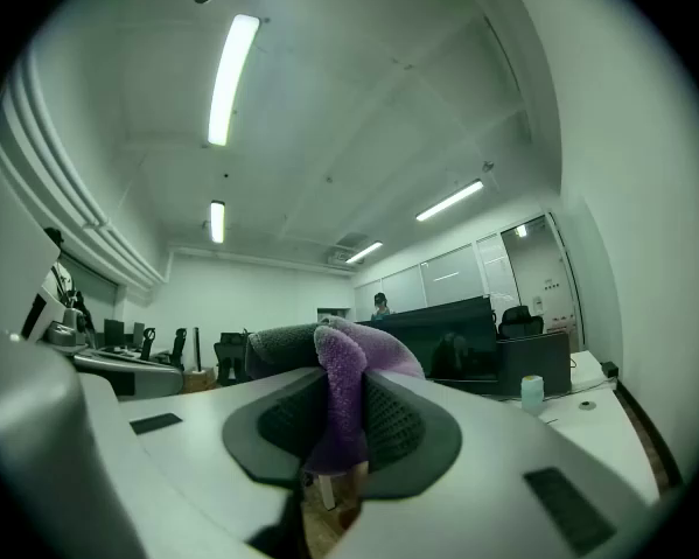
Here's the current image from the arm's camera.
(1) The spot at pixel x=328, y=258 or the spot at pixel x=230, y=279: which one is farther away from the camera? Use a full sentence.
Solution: Of the spot at pixel x=328, y=258 and the spot at pixel x=230, y=279, the camera is farther from the spot at pixel x=328, y=258.
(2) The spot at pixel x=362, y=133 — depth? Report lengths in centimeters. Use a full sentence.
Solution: From the viewpoint of this photo, the spot at pixel x=362, y=133 is 206cm away.
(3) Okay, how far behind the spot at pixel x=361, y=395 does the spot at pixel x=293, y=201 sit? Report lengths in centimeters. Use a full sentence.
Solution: The distance from the camera to the spot at pixel x=293, y=201 minus the distance to the spot at pixel x=361, y=395 comes out to 309cm.
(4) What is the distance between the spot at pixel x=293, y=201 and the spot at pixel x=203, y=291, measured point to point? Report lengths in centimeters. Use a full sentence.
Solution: The 3D distance between the spot at pixel x=293, y=201 and the spot at pixel x=203, y=291 comes to 293cm.
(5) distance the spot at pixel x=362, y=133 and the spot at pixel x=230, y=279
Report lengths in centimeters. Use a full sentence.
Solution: A straight line from the spot at pixel x=362, y=133 to the spot at pixel x=230, y=279 would be 410cm long.
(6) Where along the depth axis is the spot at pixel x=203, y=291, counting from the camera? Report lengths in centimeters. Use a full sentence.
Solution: The camera is separated from the spot at pixel x=203, y=291 by 345cm.
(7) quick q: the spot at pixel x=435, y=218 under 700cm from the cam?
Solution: yes
